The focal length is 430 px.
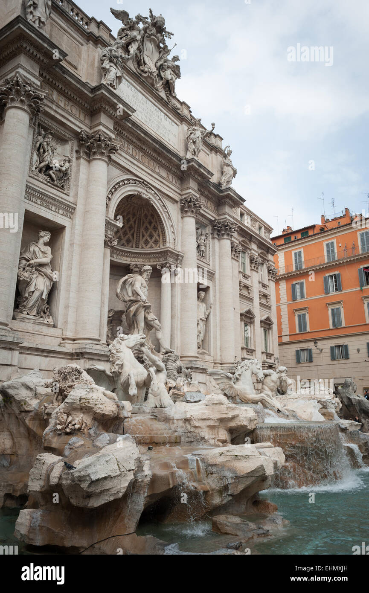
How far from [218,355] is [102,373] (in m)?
8.77

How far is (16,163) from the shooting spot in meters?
11.2

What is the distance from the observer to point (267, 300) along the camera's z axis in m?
27.0

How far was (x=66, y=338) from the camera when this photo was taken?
12.4 meters

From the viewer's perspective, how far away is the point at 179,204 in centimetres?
1858

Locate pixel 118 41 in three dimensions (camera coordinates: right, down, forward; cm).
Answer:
(-229, -884, 1477)

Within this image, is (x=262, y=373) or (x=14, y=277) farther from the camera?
(x=262, y=373)

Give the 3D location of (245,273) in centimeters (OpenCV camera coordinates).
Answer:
(355, -134, 2500)

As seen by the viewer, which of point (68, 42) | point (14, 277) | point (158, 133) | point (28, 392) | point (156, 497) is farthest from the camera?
point (158, 133)

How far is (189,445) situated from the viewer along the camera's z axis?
8375mm

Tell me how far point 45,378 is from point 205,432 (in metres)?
4.33

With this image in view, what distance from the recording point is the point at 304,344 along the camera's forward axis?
30.8 metres

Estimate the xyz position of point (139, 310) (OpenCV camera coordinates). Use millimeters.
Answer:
(-1591, 492, 15133)

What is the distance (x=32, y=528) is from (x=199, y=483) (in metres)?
2.38

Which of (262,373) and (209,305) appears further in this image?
(209,305)

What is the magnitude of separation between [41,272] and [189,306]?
6.82 metres

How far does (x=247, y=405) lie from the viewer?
43.4ft

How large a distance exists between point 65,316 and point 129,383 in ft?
12.5

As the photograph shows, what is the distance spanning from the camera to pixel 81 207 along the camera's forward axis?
13.6m

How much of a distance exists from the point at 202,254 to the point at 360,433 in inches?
405

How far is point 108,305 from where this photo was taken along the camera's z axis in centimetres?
1598
